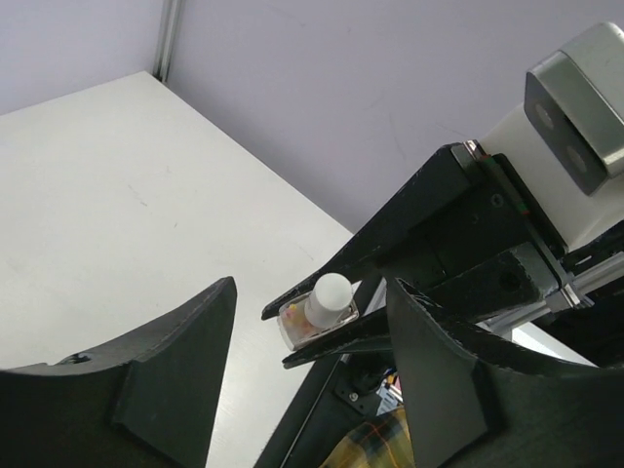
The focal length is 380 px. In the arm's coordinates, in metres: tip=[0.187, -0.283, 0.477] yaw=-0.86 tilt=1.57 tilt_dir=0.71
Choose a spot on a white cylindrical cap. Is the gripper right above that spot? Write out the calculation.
White cylindrical cap: at (330, 297)
Spot straight below the gripper: (156, 465)
Error right in the picture ≈ 0.013 m
Error up in the picture ≈ 0.002 m
Picture right, in the arm's axes = (cos(yaw), sin(yaw)) = (cos(-0.86), sin(-0.86)) = (0.652, -0.758)
Picture up, in the arm's axes = (-sin(yaw), cos(yaw)) = (0.758, 0.652)
Move = error right · picture right + error up · picture up = 0.013 · (0.652, -0.758) + 0.002 · (0.758, 0.652) = (0.010, -0.009) m
Target = tip + move = (0.187, -0.283) + (0.010, -0.009) = (0.197, -0.292) m
Distance to move = √(0.010² + (-0.009)²) = 0.013 m
Lined up (within 0.02 m)? 0.013 < 0.02, so yes
